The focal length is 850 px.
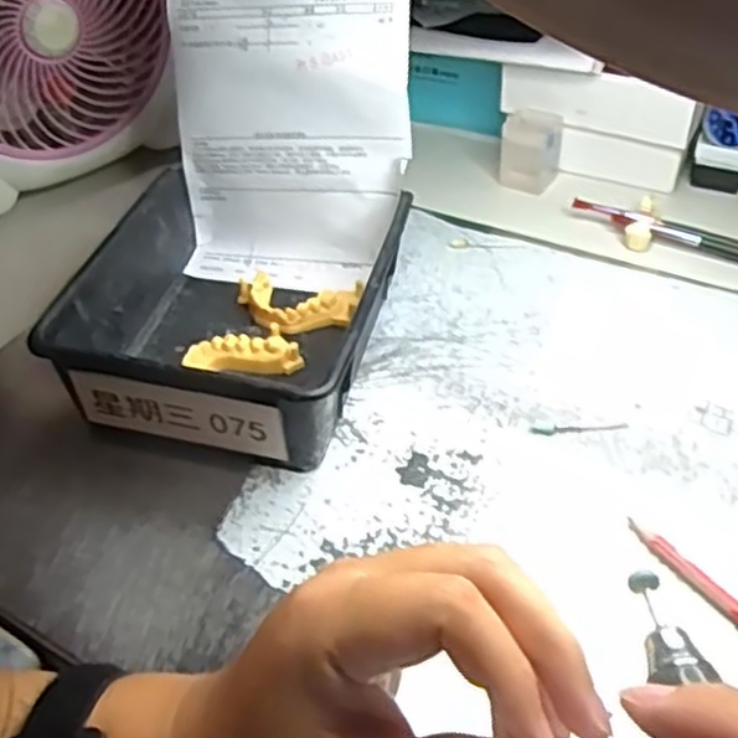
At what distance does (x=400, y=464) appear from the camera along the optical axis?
0.438 meters

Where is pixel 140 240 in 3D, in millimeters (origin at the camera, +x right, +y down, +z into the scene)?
(-137, -77, 495)

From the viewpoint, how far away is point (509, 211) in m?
0.599

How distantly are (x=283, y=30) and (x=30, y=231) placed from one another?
10.98 inches

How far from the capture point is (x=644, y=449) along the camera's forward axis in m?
0.438

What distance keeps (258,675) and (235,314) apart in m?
0.307

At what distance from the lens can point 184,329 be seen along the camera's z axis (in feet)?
1.693

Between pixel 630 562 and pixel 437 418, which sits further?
pixel 437 418

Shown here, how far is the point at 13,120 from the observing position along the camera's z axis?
1.906 feet

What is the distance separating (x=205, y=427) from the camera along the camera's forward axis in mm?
423

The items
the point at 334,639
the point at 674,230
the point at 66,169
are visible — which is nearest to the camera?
the point at 334,639

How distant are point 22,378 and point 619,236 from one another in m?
0.384

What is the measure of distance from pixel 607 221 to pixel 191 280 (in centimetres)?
27.8

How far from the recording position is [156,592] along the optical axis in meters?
0.384

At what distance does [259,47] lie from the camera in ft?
1.571

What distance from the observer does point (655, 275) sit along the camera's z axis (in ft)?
1.770

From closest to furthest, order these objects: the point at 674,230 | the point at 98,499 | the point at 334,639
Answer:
the point at 334,639
the point at 98,499
the point at 674,230

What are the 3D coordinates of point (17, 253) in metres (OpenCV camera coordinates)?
(-0.269, -0.088, 0.629)

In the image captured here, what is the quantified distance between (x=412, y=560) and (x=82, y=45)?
0.485 meters

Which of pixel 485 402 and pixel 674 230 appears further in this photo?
pixel 674 230

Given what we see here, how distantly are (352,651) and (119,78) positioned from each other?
1.707 feet

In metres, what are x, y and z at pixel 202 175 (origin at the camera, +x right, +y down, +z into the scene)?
(-0.108, -0.125, 0.534)
